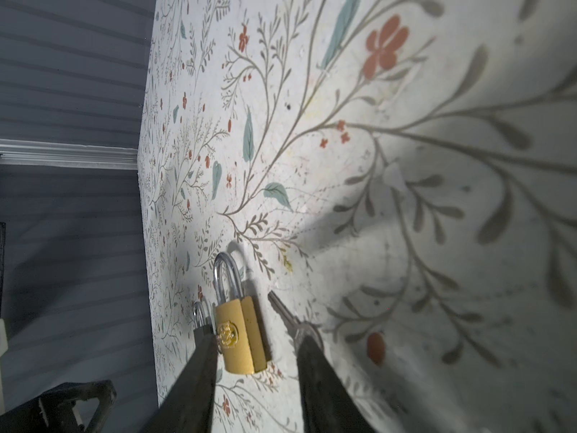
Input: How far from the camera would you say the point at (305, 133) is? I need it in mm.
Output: 112 millimeters
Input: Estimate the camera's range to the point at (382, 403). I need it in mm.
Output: 90 millimeters
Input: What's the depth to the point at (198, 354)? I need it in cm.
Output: 7.9 centimeters
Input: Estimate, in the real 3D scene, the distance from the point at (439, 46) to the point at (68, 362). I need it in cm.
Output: 79.0 centimeters
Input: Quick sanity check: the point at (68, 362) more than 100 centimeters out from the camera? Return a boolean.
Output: false
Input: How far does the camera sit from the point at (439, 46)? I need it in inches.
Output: 2.7 inches
